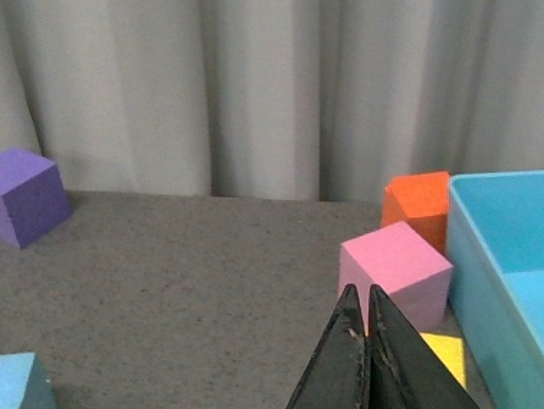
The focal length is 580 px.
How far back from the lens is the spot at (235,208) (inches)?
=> 22.6 in
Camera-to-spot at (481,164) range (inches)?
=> 24.0 in
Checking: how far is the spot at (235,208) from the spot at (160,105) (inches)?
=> 4.8 in
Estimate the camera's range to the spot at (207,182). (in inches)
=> 23.6 in
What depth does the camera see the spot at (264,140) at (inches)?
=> 22.0 in
